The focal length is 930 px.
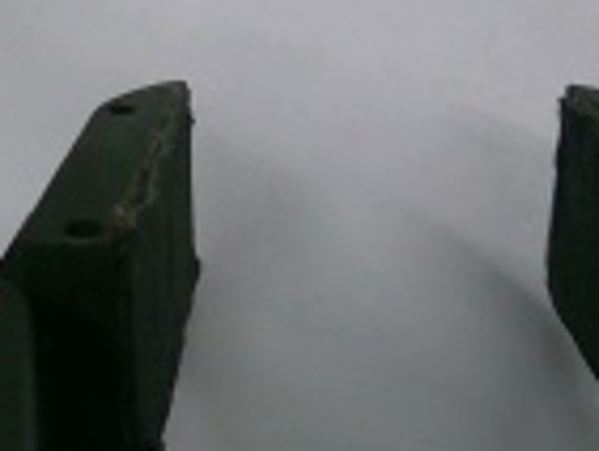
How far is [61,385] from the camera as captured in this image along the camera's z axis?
0.072m

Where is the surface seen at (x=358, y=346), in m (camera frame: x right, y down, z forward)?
(0.007, 0.014, 0.112)

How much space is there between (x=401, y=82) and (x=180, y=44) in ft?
0.104

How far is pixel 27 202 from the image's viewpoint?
118 mm

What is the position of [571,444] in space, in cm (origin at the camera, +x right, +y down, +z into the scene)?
(3.1, 2.5, 10.8)

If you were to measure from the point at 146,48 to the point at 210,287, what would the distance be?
0.122 feet

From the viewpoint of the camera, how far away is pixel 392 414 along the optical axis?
10.9 centimetres

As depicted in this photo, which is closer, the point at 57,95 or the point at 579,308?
the point at 579,308

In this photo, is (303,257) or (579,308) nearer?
(579,308)

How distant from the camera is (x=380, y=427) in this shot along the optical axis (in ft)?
0.354

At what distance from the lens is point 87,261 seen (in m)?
0.069

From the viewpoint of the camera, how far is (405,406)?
10.9cm

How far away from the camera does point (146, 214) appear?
0.075 m

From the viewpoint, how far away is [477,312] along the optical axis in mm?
114

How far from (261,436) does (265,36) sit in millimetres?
56

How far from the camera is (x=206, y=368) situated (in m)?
0.110

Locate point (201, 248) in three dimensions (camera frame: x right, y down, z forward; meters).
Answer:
(-0.012, 0.003, 0.117)

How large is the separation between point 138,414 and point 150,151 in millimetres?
23
